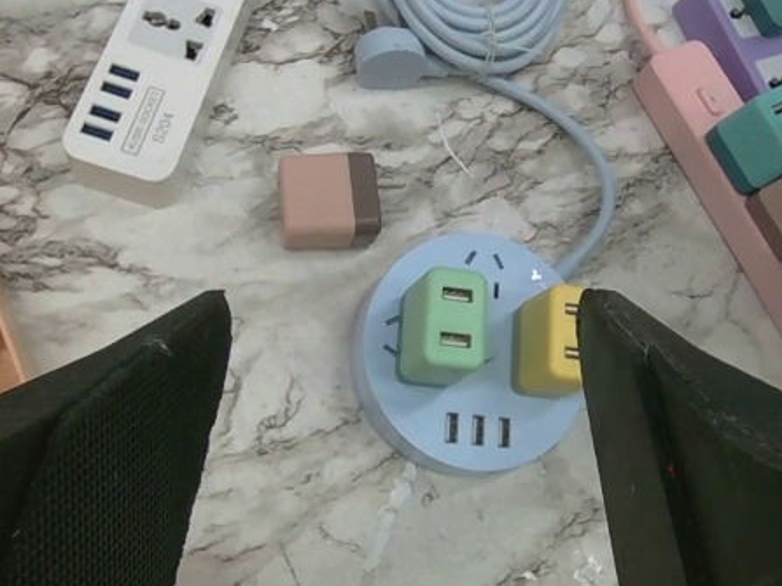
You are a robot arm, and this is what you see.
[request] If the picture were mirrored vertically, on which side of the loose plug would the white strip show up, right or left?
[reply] left
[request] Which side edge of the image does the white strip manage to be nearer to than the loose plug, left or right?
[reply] left
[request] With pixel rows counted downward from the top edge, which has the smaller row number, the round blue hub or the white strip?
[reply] the white strip
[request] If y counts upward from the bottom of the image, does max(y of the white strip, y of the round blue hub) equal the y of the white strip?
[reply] yes
